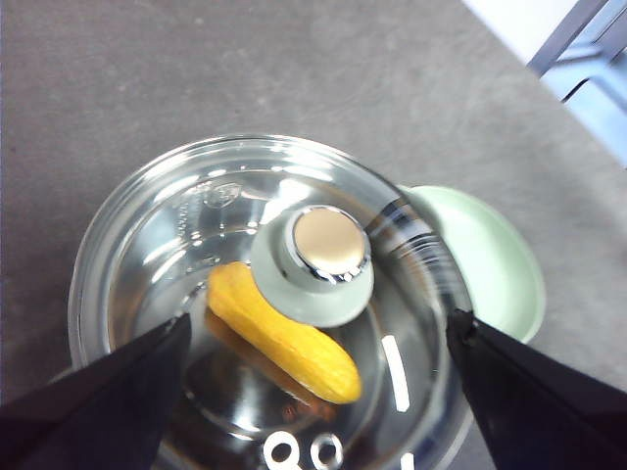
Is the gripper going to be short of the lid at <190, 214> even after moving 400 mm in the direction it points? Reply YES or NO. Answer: NO
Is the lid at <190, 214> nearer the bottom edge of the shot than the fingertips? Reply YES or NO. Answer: NO
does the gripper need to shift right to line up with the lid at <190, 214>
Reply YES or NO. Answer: NO
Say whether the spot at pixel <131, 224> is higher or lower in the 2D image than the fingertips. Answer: higher
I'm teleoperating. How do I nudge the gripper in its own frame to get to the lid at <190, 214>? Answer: 91 mm left, then 24 mm down, then 181 mm forward
